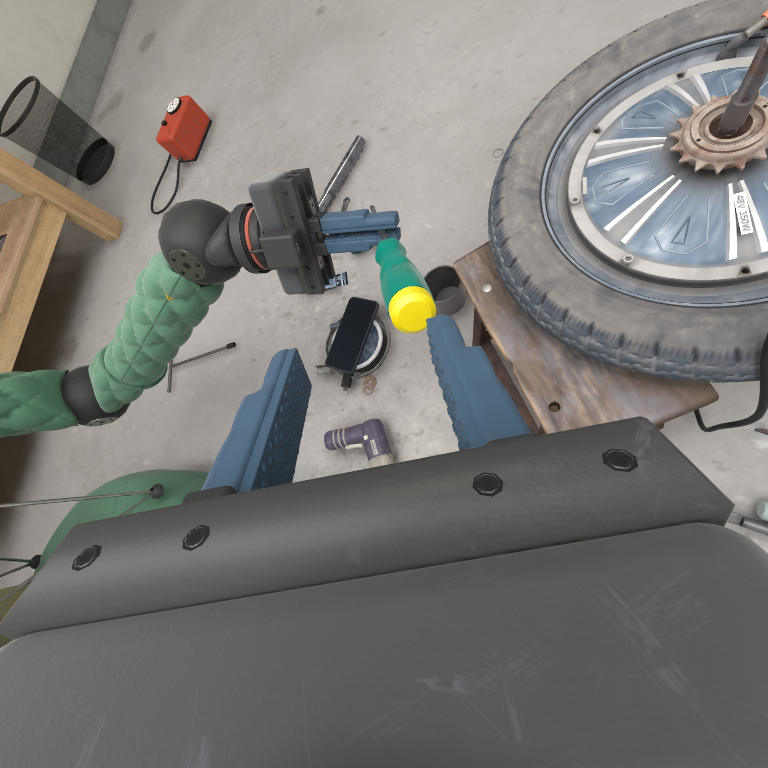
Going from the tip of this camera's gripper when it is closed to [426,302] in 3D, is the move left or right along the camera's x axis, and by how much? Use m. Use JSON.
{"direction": "right", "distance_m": 0.033}

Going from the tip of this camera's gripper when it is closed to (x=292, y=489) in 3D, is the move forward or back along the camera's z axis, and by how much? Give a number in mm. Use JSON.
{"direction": "back", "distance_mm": 85}

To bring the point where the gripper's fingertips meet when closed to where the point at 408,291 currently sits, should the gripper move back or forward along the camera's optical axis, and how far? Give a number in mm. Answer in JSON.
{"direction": "forward", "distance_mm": 68}

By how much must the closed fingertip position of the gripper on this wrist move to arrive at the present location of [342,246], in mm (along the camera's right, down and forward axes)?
(-34, -124, 211)

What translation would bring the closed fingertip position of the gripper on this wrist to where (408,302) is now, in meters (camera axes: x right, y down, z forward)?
(0.022, -0.036, 0.066)

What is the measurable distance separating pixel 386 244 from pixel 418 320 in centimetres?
9.9

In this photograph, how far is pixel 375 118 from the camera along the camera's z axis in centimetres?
100.3

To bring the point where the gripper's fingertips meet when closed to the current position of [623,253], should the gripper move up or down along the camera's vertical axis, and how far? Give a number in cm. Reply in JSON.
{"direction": "up", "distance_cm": 10.8}

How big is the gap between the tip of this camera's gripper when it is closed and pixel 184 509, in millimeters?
96

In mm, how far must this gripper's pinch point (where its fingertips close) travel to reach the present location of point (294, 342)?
810

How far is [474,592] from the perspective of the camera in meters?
0.045

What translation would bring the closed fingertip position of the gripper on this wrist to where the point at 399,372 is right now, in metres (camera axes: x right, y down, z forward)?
(0.041, -0.012, 0.636)

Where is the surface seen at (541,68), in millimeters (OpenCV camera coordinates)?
(359, -719, 830)

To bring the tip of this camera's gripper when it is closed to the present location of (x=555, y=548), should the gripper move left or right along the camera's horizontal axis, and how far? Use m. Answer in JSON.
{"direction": "right", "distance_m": 0.031}

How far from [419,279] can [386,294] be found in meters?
0.024

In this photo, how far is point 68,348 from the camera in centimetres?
135.4

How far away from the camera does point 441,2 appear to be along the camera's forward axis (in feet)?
3.313

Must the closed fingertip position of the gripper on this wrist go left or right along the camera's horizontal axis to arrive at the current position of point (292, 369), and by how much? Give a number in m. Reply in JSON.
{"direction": "left", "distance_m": 0.027}

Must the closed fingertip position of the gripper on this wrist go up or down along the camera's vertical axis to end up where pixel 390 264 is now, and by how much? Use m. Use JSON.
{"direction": "up", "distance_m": 0.071}
